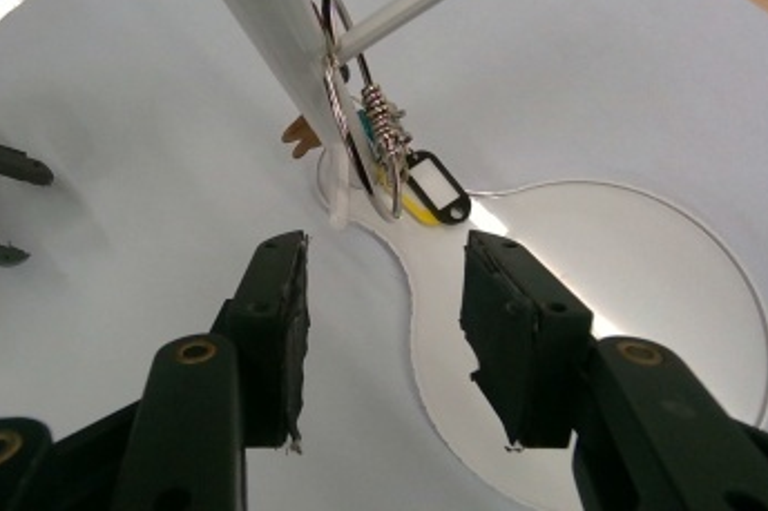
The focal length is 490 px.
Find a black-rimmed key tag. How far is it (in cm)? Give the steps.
Pixel: (443, 195)
Edge pixels: (422, 199), (450, 176)
Span in the image = sqrt((450 - 422)^2 + (199 - 176)^2) = 36 px
Physical span ≈ 2.0 cm
Depth = focal length * physical span / span in the image = 490 * 2.0 / 36 = 27.2 cm
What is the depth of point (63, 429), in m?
0.31
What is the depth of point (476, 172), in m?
0.28
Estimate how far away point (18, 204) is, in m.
0.34
